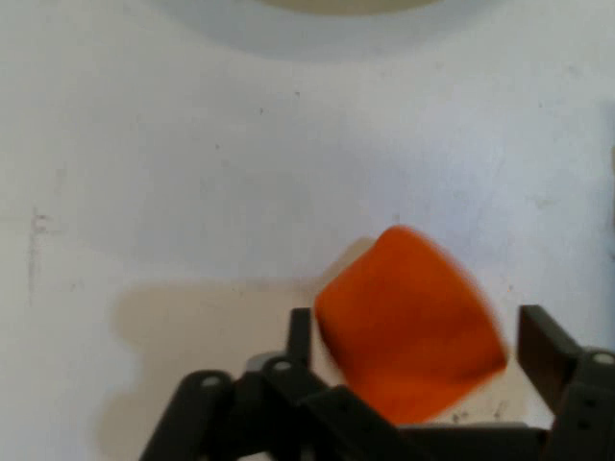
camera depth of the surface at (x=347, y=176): 242 mm
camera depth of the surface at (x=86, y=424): 243 mm
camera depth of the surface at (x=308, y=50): 245 mm
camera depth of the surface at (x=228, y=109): 246 mm
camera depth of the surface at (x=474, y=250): 237 mm
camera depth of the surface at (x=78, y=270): 246 mm
